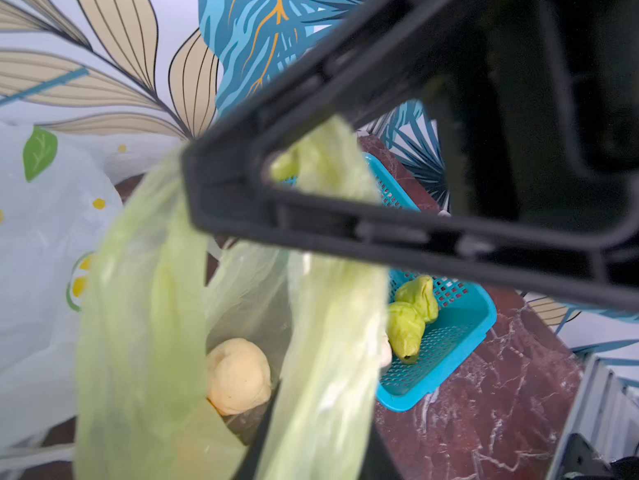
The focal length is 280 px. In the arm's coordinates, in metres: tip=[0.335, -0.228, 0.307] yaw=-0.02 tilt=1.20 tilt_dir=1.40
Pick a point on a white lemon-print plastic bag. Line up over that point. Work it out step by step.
White lemon-print plastic bag: at (20, 202)
Going straight down, the gripper lands at: (221, 454)
Offset right in the picture ≈ -0.227 m
Offset up in the picture ≈ 0.161 m
Picture right, in the arm's axes = (cos(yaw), sin(yaw)) = (cos(-0.02), sin(-0.02)) = (1.000, -0.020)
Picture up, in the arm's axes = (-sin(yaw), cos(yaw)) = (0.020, 1.000)
Move = offset right × picture right + offset up × picture up = -0.227 × (1.000, -0.020) + 0.161 × (0.020, 1.000) = (-0.224, 0.166) m
New position = tip + move = (0.335, -0.228) + (-0.224, 0.166) = (0.111, -0.062) m
Length of the move = √((-0.224)² + 0.166²) = 0.279 m
Lined up before the move (within 0.02 m)? 0.279 ≥ 0.02, so no
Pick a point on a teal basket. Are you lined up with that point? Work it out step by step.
Teal basket: at (454, 334)
Going straight down, the gripper lands at: (221, 454)
Offset right in the picture ≈ 0.292 m
Offset up in the picture ≈ 0.130 m
Picture right, in the arm's axes = (cos(yaw), sin(yaw)) = (cos(-0.02), sin(-0.02)) = (1.000, -0.020)
Picture up, in the arm's axes = (-sin(yaw), cos(yaw)) = (0.020, 1.000)
Move = offset right × picture right + offset up × picture up = 0.292 × (1.000, -0.020) + 0.130 × (0.020, 1.000) = (0.295, 0.124) m
New position = tip + move = (0.335, -0.228) + (0.295, 0.124) = (0.630, -0.104) m
Length of the move = √(0.295² + 0.124²) = 0.320 m
Lined up (within 0.02 m)? 0.320 ≥ 0.02, so no
